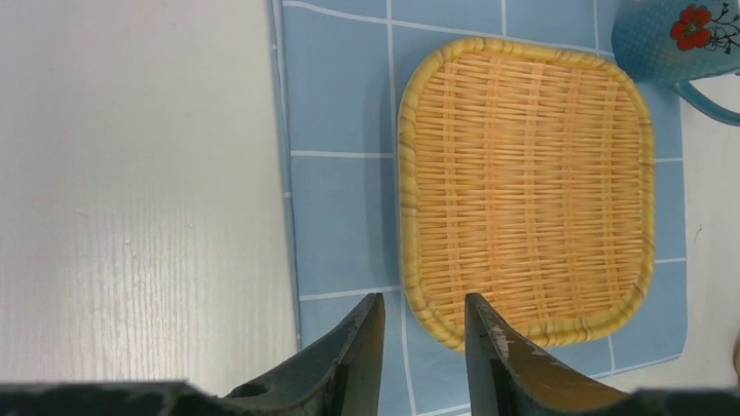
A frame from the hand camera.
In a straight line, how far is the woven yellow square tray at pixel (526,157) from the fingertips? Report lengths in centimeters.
approx. 18.8 centimeters
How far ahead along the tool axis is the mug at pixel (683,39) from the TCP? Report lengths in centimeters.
approx. 19.6 centimeters
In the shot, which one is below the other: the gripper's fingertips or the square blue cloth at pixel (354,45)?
the gripper's fingertips
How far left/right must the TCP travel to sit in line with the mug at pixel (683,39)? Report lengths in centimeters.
right: 16.4 centimeters
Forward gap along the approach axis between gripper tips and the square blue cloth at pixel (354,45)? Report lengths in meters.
approx. 0.179 meters
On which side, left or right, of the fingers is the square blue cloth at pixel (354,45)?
left
